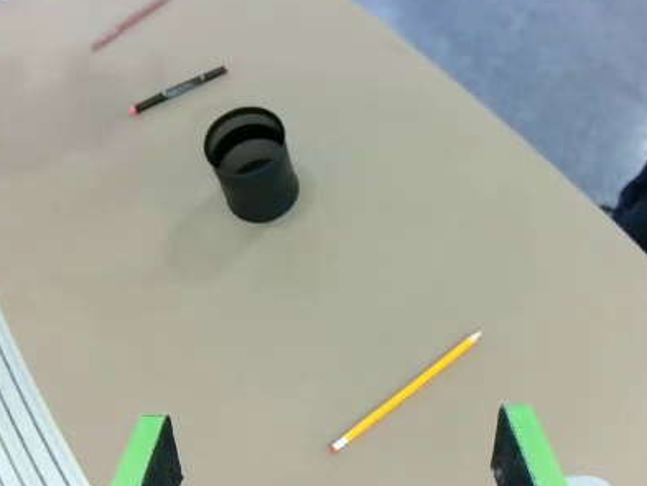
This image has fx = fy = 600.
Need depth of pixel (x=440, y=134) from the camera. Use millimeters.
669 mm

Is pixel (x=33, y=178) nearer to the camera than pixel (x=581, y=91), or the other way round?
pixel (x=33, y=178)

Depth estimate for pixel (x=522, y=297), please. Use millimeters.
575 mm

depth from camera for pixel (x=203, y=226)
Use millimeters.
649 mm

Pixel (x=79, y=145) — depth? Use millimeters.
721 mm

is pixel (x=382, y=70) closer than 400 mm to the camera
no

